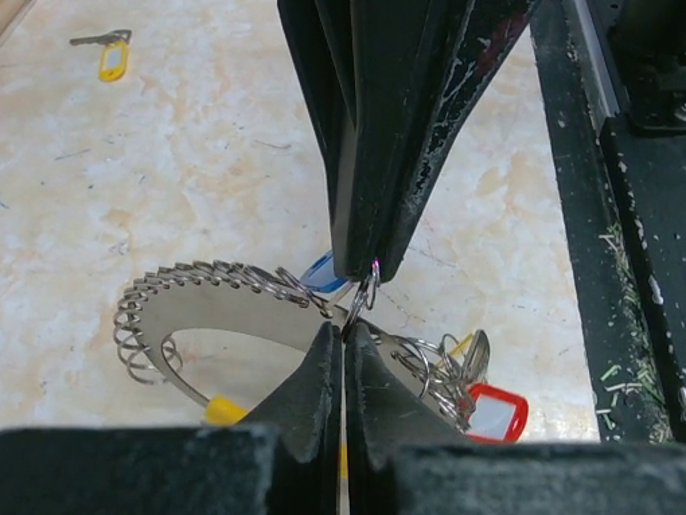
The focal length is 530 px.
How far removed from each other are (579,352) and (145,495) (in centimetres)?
27.1

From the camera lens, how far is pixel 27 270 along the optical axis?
31.1 cm

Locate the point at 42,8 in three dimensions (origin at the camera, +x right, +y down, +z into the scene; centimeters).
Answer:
(-28.0, -23.2, 49.1)

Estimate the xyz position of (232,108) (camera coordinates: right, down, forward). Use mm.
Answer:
(-82, -111, 392)

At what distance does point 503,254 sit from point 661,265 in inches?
3.39

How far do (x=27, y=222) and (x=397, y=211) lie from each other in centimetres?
30.8

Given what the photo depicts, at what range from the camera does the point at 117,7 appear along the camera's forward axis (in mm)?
486

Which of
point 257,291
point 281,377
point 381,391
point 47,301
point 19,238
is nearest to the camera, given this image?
point 381,391

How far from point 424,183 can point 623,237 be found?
0.884 ft

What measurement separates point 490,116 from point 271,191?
16.5cm

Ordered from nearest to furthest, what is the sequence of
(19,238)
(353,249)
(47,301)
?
(353,249), (47,301), (19,238)

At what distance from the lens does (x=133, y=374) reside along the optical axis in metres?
0.268

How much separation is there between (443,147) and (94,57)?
0.431 m

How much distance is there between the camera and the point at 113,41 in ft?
1.487

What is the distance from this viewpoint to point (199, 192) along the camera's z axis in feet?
1.123

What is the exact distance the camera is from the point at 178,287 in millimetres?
188

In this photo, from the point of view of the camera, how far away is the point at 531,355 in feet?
0.872

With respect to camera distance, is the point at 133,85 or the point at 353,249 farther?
the point at 133,85

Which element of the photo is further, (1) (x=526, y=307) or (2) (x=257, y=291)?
(1) (x=526, y=307)

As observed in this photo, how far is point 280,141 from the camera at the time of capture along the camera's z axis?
36.8cm

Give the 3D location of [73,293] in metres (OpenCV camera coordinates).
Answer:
(-0.155, 0.021, 0.300)

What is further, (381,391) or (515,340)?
(515,340)

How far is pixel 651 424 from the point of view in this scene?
10.19 inches
